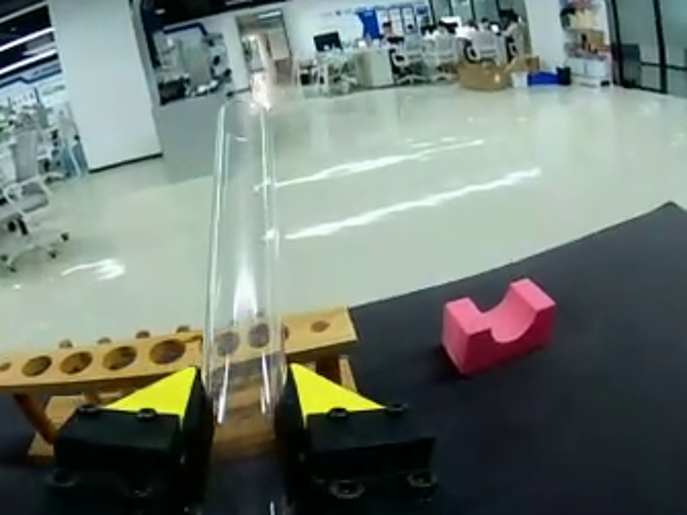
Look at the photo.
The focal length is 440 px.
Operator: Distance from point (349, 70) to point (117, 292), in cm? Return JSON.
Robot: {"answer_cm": 468.4}
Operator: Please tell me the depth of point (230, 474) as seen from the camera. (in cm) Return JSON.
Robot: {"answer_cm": 9.0}
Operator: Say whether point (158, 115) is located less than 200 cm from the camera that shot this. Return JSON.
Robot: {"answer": false}
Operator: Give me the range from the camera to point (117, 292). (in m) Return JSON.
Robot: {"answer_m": 2.058}
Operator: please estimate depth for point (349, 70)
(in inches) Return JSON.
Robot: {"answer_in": 220.7}
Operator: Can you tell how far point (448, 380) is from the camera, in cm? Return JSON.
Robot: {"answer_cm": 30.0}
